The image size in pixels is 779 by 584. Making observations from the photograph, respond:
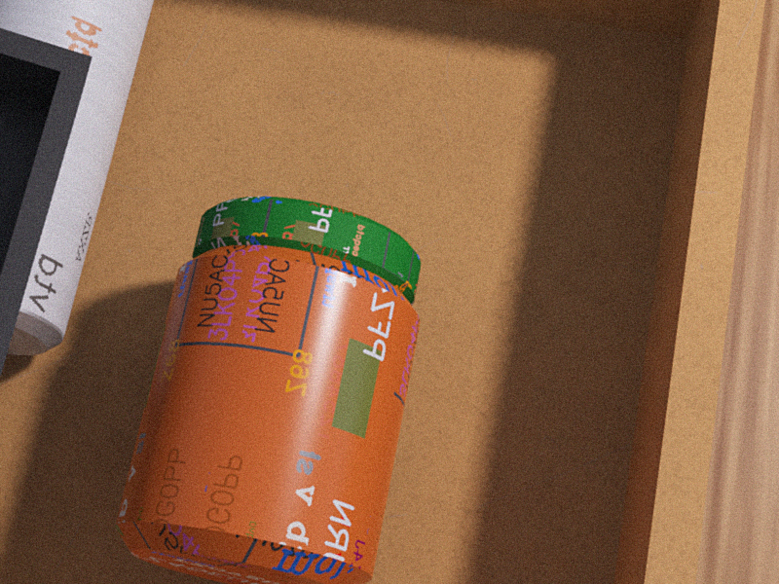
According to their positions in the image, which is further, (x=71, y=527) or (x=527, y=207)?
(x=527, y=207)

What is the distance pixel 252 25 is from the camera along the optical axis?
0.51m

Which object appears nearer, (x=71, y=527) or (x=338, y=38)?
(x=71, y=527)

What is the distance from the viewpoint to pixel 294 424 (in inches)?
15.30

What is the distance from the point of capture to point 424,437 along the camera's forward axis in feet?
1.51

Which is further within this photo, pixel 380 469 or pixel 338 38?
pixel 338 38

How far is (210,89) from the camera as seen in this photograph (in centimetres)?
50.1

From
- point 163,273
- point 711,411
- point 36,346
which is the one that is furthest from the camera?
point 163,273

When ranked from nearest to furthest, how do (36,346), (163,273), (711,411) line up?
(711,411) < (36,346) < (163,273)

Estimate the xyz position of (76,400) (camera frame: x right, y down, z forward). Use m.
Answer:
(-0.100, 0.035, 0.467)

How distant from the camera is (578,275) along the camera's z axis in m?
0.48

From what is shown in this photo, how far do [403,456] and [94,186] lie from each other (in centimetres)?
12.8

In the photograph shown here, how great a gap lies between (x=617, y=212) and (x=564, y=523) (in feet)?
0.34

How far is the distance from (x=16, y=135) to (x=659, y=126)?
0.690ft

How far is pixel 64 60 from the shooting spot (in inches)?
16.34

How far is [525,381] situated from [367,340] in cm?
8.0

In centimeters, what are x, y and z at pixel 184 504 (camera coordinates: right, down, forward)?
(-5.4, 5.6, 38.3)

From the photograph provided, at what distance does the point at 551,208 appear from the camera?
1.589 feet

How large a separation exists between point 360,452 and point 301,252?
0.06 meters

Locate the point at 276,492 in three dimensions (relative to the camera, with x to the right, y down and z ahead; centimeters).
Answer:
(-3.0, 5.2, 38.3)

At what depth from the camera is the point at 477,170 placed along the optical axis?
48.9 cm

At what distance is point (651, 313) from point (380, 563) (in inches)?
4.60

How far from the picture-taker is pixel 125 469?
18.08 inches
